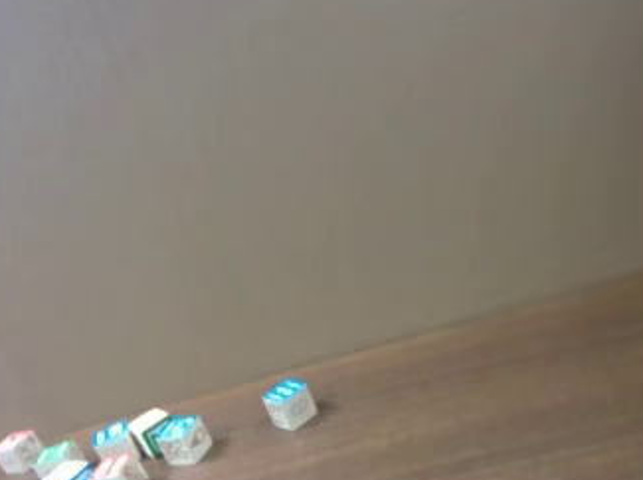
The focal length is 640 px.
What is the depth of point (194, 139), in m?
0.559
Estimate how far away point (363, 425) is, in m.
0.514
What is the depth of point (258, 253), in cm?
60.6
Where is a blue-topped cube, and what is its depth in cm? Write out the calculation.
Location: (287, 401)
Opposite edges: (279, 382), (300, 425)
Span in the image = √((300 − 279)² + (425 − 382)²) = 48 px
Real span ≈ 4.0 cm
Depth = focal length × real span ÷ span in the image = 640 × 4.0 ÷ 48 = 53.3 cm
